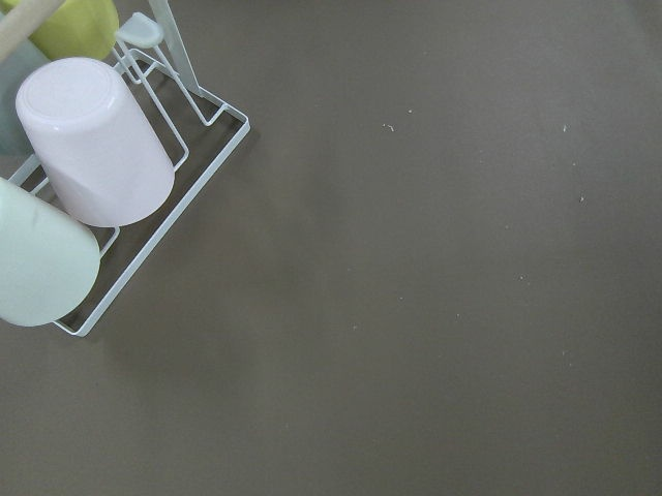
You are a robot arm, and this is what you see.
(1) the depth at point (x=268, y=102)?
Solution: 44.2cm
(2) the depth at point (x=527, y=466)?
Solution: 36.8cm
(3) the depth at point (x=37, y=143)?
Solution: 26.0cm
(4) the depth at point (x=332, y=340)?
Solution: 38.6cm
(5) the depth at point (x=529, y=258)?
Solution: 41.5cm
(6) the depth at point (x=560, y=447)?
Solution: 37.3cm
